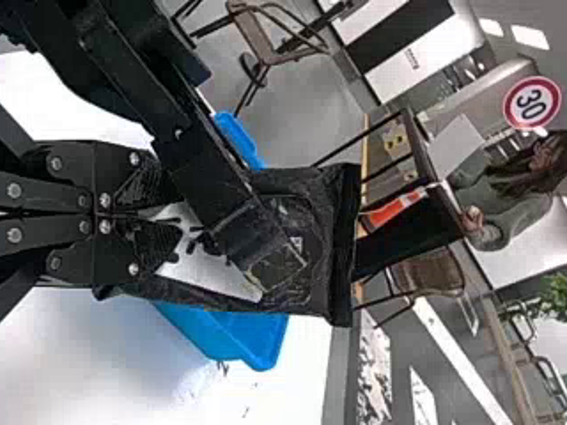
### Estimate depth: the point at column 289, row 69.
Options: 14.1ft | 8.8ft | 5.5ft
14.1ft

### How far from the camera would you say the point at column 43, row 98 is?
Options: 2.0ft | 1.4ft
1.4ft

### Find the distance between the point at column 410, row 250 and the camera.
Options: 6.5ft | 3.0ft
6.5ft

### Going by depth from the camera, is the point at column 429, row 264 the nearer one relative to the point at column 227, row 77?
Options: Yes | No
Yes

